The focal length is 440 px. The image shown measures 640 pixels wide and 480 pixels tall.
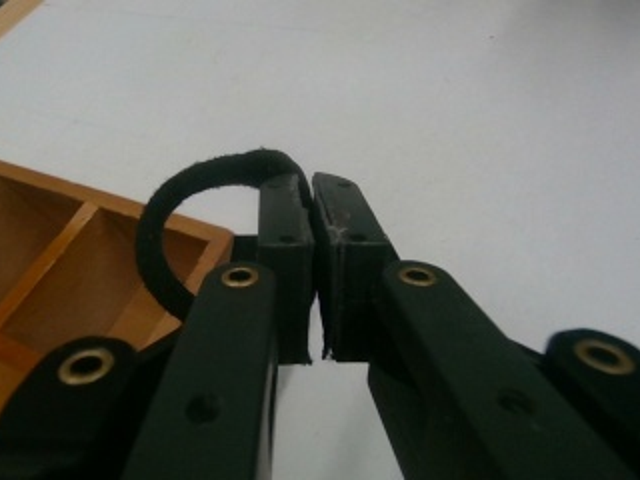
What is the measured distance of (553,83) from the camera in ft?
0.787

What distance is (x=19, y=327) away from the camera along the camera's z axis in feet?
0.467

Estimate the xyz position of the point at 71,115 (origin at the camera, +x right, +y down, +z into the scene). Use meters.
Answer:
(-0.167, -0.084, 0.277)

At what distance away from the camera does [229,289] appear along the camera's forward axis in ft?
0.242

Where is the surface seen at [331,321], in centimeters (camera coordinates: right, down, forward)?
(0.2, 1.6, 8.8)

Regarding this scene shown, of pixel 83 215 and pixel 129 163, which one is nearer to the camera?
pixel 83 215

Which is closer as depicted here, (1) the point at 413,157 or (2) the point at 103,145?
(1) the point at 413,157

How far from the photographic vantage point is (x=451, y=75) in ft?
0.830

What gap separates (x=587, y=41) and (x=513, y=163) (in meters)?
0.103

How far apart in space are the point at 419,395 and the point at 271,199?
53 mm

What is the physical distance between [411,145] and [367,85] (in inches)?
2.16

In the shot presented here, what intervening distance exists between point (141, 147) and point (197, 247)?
12.7cm

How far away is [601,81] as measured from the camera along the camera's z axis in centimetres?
23.6

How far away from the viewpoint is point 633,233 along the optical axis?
7.39 inches

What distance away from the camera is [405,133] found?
0.232 metres

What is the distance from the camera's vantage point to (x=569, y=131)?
22.1 centimetres

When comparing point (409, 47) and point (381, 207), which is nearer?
point (381, 207)

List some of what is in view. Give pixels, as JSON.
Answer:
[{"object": "black loop band", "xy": [189, 213]}]
